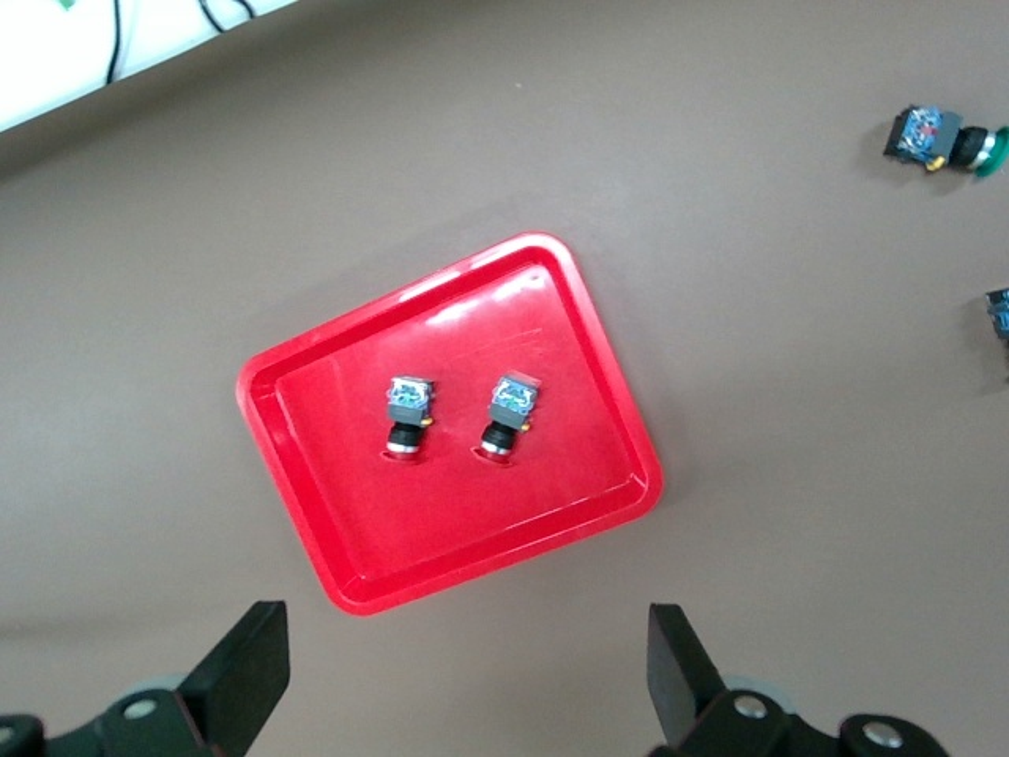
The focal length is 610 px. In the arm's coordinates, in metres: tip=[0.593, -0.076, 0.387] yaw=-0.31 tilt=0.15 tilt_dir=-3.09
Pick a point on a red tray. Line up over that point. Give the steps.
Red tray: at (317, 522)
Spot straight below the gripper: (558, 393)
Offset right in the image: about -0.226 m
Offset up in the image: about -0.121 m
Image right, in the arm's axes = (cos(yaw), sin(yaw)) = (cos(-0.31), sin(-0.31)) = (0.952, -0.305)
Image up, in the arm's axes = (-sin(yaw), cos(yaw)) = (0.305, 0.952)
Move = offset right * image right + offset up * image up = -0.226 * (0.952, -0.305) + (-0.121) * (0.305, 0.952) = (-0.252, -0.046) m
New position = tip + move = (0.593, -0.076) + (-0.252, -0.046) = (0.341, -0.122) m
Distance to move = sqrt((-0.252)^2 + (-0.046)^2) = 0.256 m
Lined up before the move (within 0.02 m)? 0.256 >= 0.02, so no
